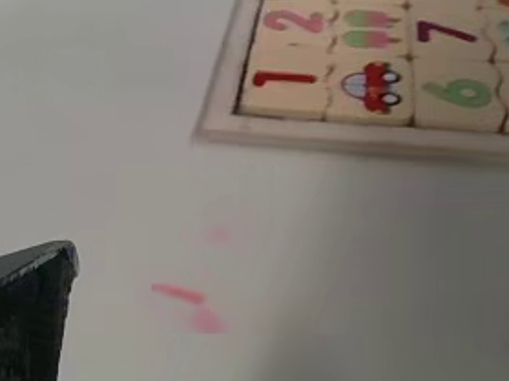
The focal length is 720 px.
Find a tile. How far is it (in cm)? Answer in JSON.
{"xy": [457, 92], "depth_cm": 23.4}
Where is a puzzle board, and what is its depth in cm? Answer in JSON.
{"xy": [404, 24], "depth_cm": 26.6}
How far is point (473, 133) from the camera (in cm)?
22.1
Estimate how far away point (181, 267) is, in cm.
18.6
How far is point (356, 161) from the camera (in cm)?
21.8
